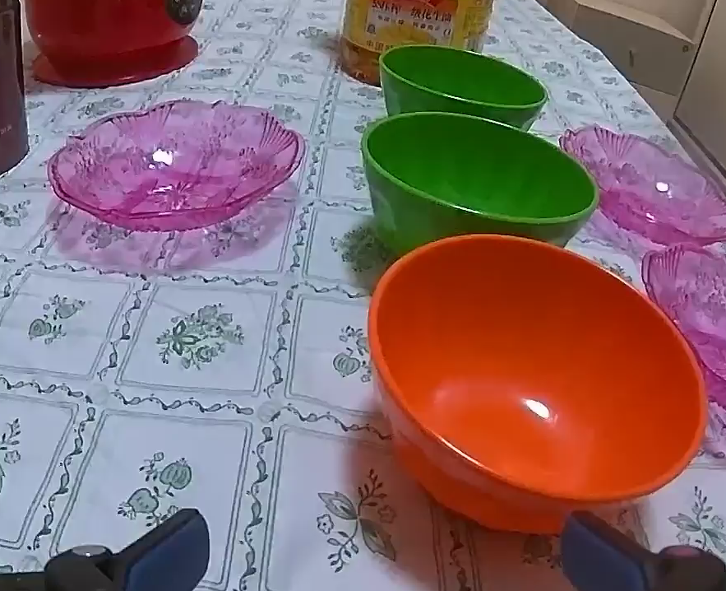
1. Which lies at a shorter distance from the camera: the point at x=432, y=330 or the point at x=473, y=171?
Options: the point at x=473, y=171 | the point at x=432, y=330
the point at x=432, y=330
2. For the log: distance between the point at x=473, y=171 and the point at x=361, y=81?
Options: 311 millimetres | 608 millimetres | 159 millimetres
311 millimetres
3. Depth check: which is nearer the camera, the point at x=361, y=81 or the point at x=328, y=392?
Options: the point at x=328, y=392 | the point at x=361, y=81
the point at x=328, y=392
4. How far off is the point at x=94, y=300 from whoever took this picture?
Options: 90 millimetres | 175 millimetres | 47 millimetres | 338 millimetres
338 millimetres
